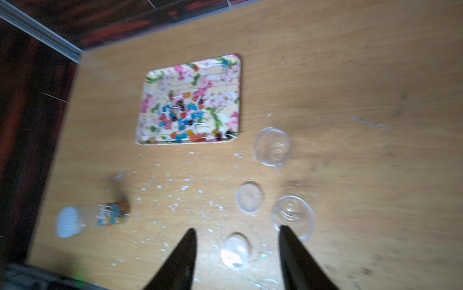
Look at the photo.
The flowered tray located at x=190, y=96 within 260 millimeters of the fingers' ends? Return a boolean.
False

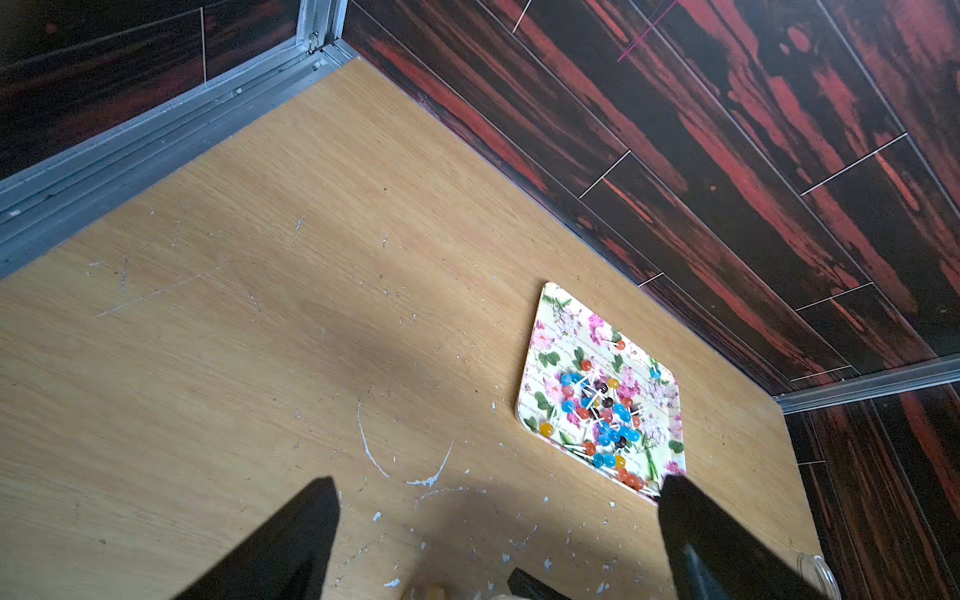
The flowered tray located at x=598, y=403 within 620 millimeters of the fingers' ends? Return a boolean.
True

